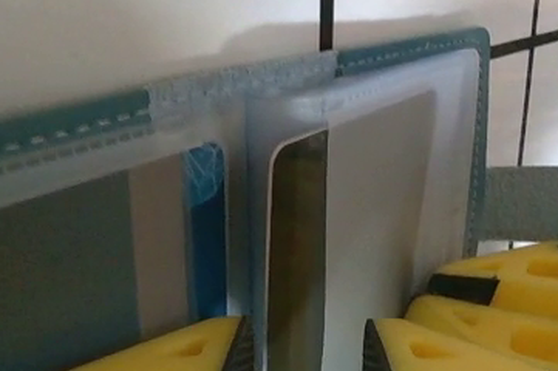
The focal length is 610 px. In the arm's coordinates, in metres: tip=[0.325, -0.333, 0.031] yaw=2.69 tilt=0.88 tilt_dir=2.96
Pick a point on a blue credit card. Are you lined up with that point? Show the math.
Blue credit card: at (209, 214)
Where the gripper would land if it went straight down: (262, 323)
Error right in the image ≈ -0.006 m
Error up in the image ≈ 0.019 m
Image right, in the arm's axes = (cos(yaw), sin(yaw)) = (cos(2.69), sin(2.69)) = (-0.900, 0.436)
Image up, in the arm's axes = (-sin(yaw), cos(yaw)) = (-0.436, -0.900)
Move = error right × image right + error up × image up = -0.006 × (-0.900, 0.436) + 0.019 × (-0.436, -0.900) = (-0.003, -0.020) m
New position = tip + move = (0.325, -0.333) + (-0.003, -0.020) = (0.322, -0.353) m
Length of the move = √((-0.003)² + (-0.020)²) = 0.02022 m
Lined up (within 0.02 m)? 0.02022 ≥ 0.02, so no
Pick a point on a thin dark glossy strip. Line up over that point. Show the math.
Thin dark glossy strip: at (296, 245)
Where the gripper would land if it went straight down: (262, 323)
Error right in the image ≈ 0.006 m
Error up in the image ≈ 0.013 m
Image right, in the arm's axes = (cos(yaw), sin(yaw)) = (cos(2.69), sin(2.69)) = (-0.900, 0.436)
Image up, in the arm's axes = (-sin(yaw), cos(yaw)) = (-0.436, -0.900)
Move = error right × image right + error up × image up = 0.006 × (-0.900, 0.436) + 0.013 × (-0.436, -0.900) = (-0.011, -0.009) m
New position = tip + move = (0.325, -0.333) + (-0.011, -0.009) = (0.314, -0.342) m
Length of the move = √((-0.011)² + (-0.009)²) = 0.014 m
Lined up to begin with (within 0.02 m)? 0.014 < 0.02, so yes
